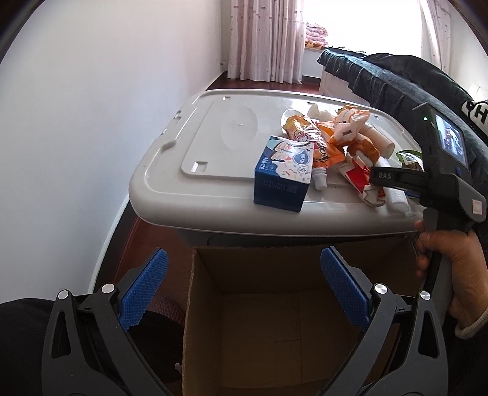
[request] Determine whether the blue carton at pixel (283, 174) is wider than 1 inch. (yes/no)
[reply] yes
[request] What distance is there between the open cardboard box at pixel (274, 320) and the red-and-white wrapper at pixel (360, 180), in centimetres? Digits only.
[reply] 38.8
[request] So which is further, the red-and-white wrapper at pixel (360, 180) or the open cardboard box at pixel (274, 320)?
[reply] open cardboard box
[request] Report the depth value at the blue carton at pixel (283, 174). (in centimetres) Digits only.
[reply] 16.7
